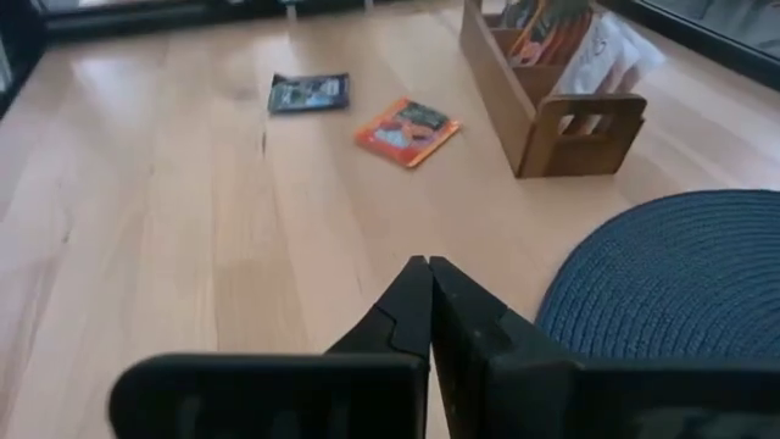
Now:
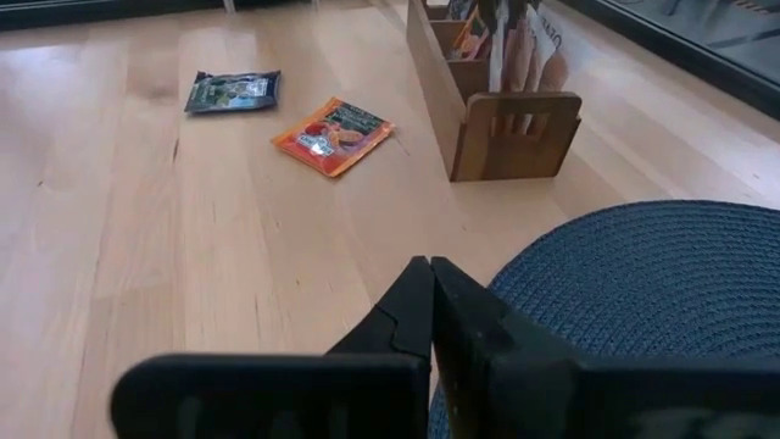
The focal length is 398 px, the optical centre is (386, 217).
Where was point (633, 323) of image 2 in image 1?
[699, 297]
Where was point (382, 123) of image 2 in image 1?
[448, 120]
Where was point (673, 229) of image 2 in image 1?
[732, 216]
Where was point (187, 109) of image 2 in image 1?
[269, 107]
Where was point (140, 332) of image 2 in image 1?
[260, 296]
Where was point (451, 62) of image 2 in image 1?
[515, 68]
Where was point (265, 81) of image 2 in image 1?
[335, 82]
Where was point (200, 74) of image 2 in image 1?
[277, 77]
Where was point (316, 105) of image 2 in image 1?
[385, 103]
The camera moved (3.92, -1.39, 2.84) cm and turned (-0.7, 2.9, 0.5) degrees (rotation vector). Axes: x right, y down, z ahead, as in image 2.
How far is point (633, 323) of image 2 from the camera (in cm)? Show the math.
Same point in image 1: (699, 297)
Lens distortion: small
Corrected for the turn = (699, 297) rotated by (0.7, -2.9, -0.5) degrees = (668, 287)
Disparity in y = 287 - 323 = -36 px
Pixels from centre = 287 - 217 = 70 px
Depth = (focal length · move down - pixels from centre · move ahead) / disparity = (398 · (-1.39) - 70 · 2.84) / (-36) = (-553.22 - 198.8) / (-36) = -752.02 / (-36) = 20.9 cm
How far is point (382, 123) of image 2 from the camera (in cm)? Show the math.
Same point in image 1: (448, 120)
Lens distortion: small
Corrected for the turn = (448, 120) rotated by (0.7, -2.9, -0.5) degrees = (427, 115)
Disparity in x = 427 - 382 = 45 px
Pixels from centre = 427 - 386 = 41 px
Depth = (focal length · move right - pixels from centre · move ahead) / disparity = (398 · 3.92 - 41 · 2.84) / 45 = (1560.16 - 116.44) / 45 = 1443.72 / 45 = 32.1 cm
